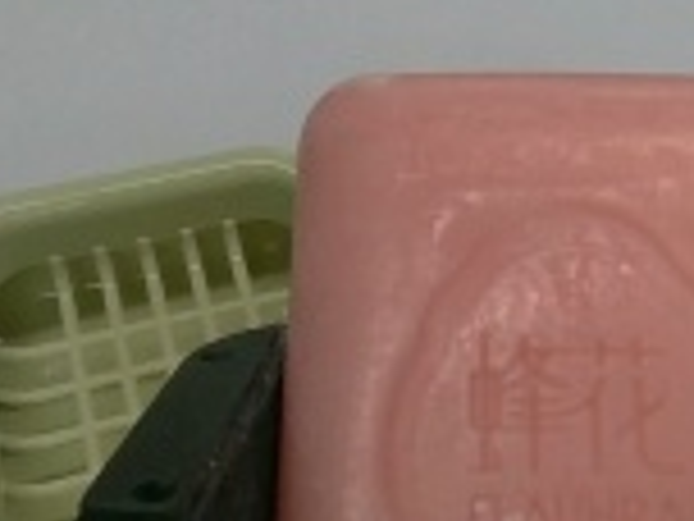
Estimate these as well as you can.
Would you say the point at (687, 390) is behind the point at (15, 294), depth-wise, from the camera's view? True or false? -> False
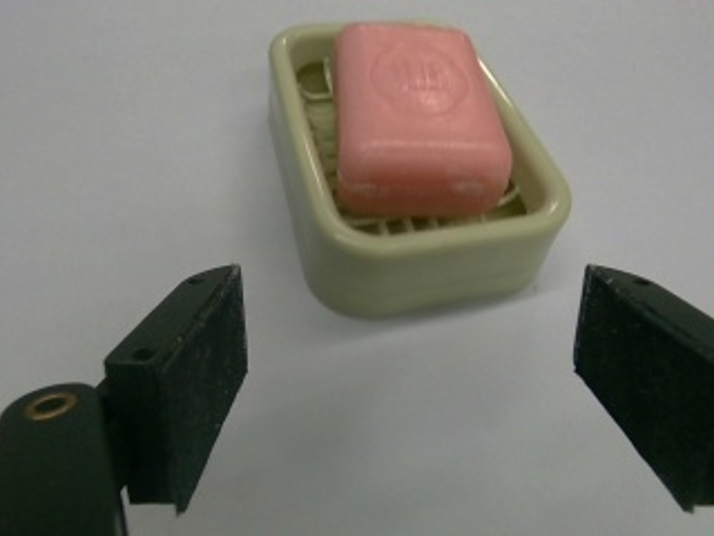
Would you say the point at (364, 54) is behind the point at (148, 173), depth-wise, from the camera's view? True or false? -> False
